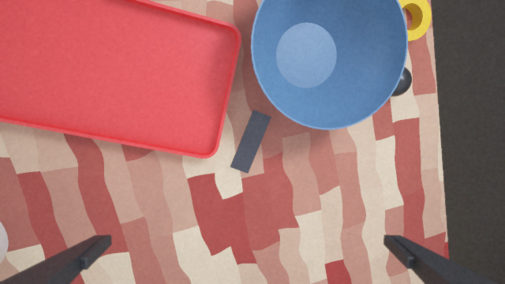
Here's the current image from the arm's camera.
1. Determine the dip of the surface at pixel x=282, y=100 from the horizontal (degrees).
61 degrees.
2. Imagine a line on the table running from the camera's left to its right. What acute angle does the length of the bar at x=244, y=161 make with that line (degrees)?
67 degrees.
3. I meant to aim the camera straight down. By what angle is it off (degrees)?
14 degrees.
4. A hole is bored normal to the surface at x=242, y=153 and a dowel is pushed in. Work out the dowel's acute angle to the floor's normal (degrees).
0 degrees.
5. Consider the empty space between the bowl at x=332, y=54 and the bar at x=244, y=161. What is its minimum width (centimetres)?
3.5 centimeters.
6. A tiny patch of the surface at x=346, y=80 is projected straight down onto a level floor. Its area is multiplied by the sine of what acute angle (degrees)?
38 degrees.
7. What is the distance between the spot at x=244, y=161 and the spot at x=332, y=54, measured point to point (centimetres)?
17.3 centimeters.
